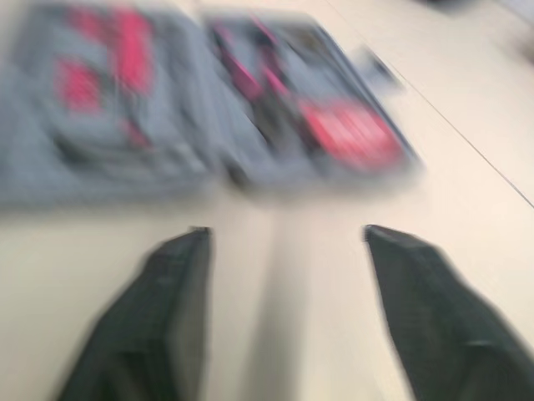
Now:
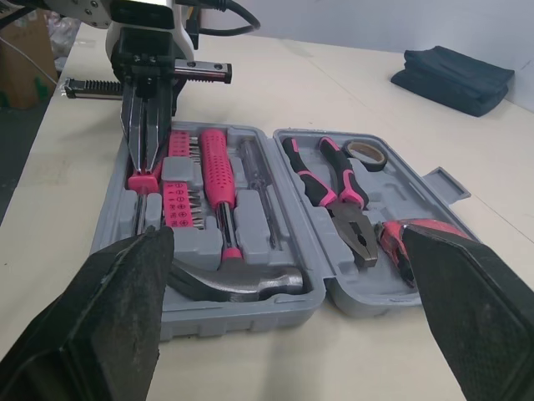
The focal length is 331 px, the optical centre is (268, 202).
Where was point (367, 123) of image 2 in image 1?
[320, 16]
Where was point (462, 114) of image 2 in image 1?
[431, 10]
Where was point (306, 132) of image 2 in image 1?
[241, 21]
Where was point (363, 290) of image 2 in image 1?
[268, 169]
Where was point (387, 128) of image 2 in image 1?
[341, 22]
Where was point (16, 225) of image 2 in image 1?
out of view
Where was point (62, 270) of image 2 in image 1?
out of view
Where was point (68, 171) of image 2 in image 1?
out of view
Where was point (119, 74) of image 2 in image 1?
out of view
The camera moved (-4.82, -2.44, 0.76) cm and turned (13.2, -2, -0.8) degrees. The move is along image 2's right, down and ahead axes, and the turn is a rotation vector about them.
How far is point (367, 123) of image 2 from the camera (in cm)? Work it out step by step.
Same point in image 1: (320, 16)
Lens distortion: small
Corrected for the turn = (320, 16) rotated by (-13.2, 2, 0.8) degrees = (328, 106)
Disparity in x = 328 - 367 = -39 px
Pixels from centre = 328 - 268 = 60 px
Depth = (focal length · move right - pixels from centre · move ahead) / disparity = (331 · (-4.82) - 60 · 0.76) / (-39) = (-1595.42 - 45.6) / (-39) = -1641.02 / (-39) = 42.1 cm
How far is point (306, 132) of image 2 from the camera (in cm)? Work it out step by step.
Same point in image 1: (241, 21)
Lens distortion: small
Corrected for the turn = (241, 21) rotated by (-13.2, 2, 0.8) degrees = (256, 110)
Disparity in x = 256 - 306 = -50 px
Pixels from centre = 256 - 268 = -12 px
Depth = (focal length · move right - pixels from centre · move ahead) / disparity = (331 · (-4.82) - (-12) · 0.76) / (-50) = (-1595.42 - (-9.12)) / (-50) = -1586.3 / (-50) = 31.7 cm
